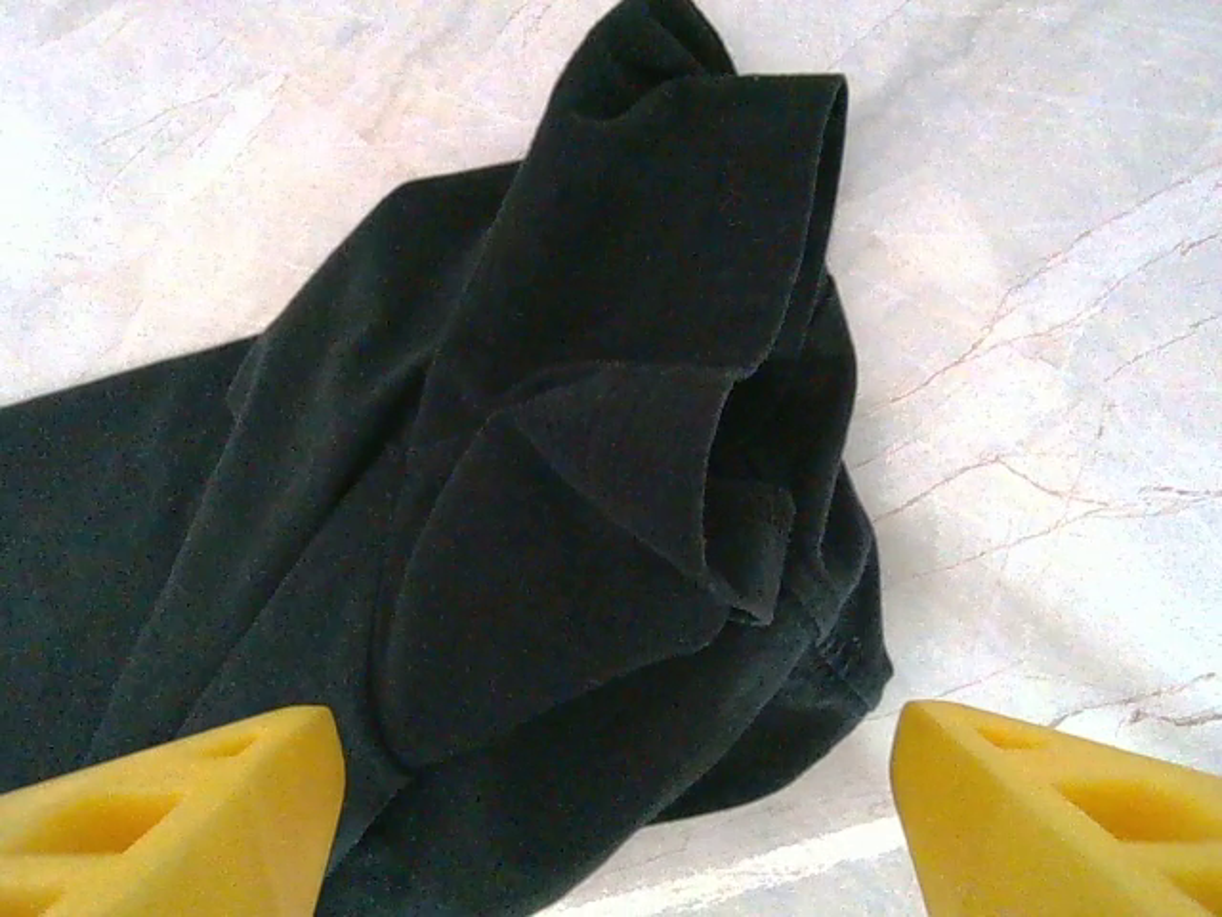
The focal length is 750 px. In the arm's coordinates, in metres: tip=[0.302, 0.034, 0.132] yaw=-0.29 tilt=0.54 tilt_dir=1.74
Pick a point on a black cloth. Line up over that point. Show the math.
Black cloth: at (516, 507)
Where the gripper would land: (685, 646)
Gap right in the picture ≈ -0.035 m
Gap up in the picture ≈ 0.027 m
Picture right, in the arm's axes = (cos(yaw), sin(yaw)) = (cos(-0.29), sin(-0.29)) = (0.958, -0.286)
Picture up, in the arm's axes = (-sin(yaw), cos(yaw)) = (0.286, 0.958)
Move = gap right × picture right + gap up × picture up = -0.035 × (0.958, -0.286) + 0.027 × (0.286, 0.958) = (-0.026, 0.036) m
New position = tip + move = (0.302, 0.034) + (-0.026, 0.036) = (0.276, 0.070) m
Length of the move = √((-0.026)² + 0.036²) = 0.044 m
Lined up before the move (within 0.02 m)? 0.044 ≥ 0.02, so no
